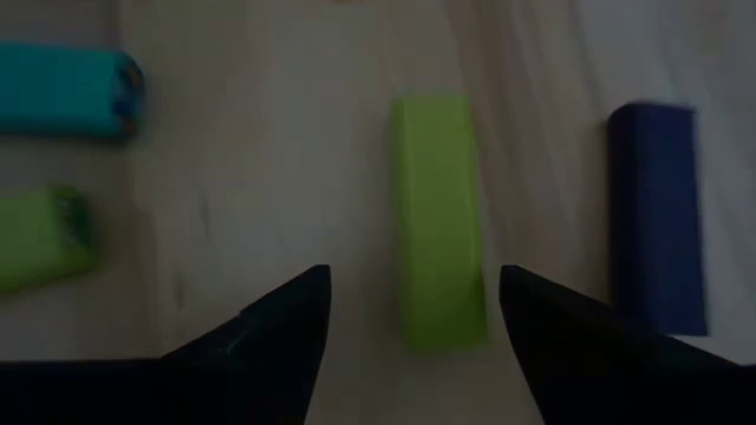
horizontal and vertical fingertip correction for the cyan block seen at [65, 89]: 102 mm left, 51 mm up
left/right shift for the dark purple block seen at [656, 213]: 77 mm right
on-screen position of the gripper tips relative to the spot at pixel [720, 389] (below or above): above
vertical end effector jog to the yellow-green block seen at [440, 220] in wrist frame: 16 mm up
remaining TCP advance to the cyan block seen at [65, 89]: 20 mm
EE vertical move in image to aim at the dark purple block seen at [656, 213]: up
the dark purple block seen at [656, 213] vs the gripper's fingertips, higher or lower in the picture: higher
